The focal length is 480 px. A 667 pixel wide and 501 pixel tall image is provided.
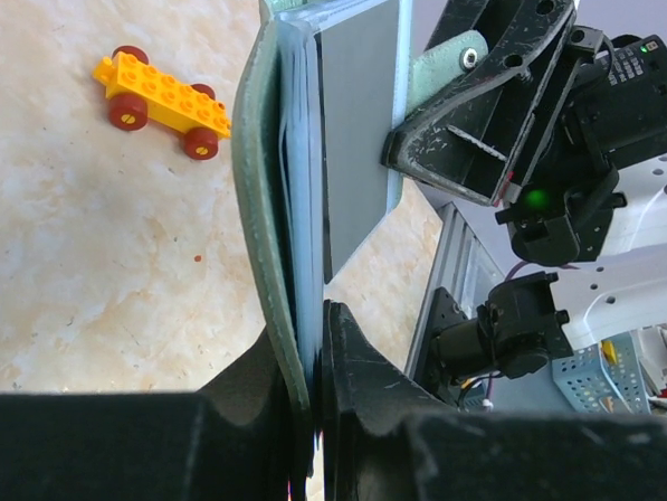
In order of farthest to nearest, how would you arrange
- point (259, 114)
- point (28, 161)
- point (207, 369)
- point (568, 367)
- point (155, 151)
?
point (568, 367) > point (155, 151) > point (207, 369) > point (28, 161) > point (259, 114)

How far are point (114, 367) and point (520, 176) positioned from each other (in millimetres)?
252

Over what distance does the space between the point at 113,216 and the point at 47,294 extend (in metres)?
0.073

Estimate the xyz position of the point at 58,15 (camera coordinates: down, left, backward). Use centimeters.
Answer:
(-17.6, 20.6, -35.0)

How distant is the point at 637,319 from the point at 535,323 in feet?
0.278

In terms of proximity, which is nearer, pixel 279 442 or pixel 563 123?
pixel 279 442

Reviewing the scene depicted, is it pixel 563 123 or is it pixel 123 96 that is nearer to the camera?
pixel 563 123

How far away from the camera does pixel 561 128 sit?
0.986 ft

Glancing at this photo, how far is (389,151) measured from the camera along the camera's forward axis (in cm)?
18.6

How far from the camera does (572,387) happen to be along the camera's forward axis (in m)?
0.817

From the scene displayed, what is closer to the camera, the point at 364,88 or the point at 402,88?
the point at 364,88

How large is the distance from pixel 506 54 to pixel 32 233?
0.272 m

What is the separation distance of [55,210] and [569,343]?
0.447m

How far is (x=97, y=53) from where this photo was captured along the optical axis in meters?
0.365

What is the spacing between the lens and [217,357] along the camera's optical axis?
0.341 meters

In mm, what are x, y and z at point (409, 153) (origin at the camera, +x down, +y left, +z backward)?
(-38, -29, -189)

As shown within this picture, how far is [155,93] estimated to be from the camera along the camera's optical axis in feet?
1.163

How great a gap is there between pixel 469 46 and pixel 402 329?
37.2 cm

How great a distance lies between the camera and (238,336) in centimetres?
36.3

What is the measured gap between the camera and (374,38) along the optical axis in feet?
0.492

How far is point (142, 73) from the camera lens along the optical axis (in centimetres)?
35.2

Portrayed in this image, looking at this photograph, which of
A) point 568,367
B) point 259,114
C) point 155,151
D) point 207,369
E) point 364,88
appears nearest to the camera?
point 259,114

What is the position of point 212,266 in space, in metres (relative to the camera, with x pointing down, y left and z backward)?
(0.013, 0.094, -0.370)
